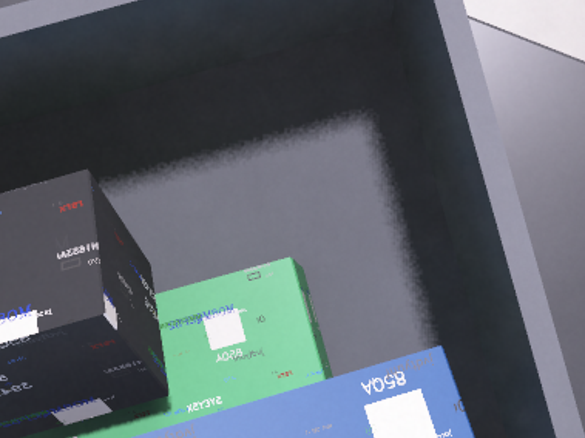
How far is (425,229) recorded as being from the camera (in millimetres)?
554

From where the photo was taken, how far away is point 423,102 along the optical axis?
51.0 centimetres

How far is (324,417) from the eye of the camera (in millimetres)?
375

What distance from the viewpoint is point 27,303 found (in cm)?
38.2

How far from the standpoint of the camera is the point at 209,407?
45.9cm

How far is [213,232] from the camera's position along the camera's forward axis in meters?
0.559
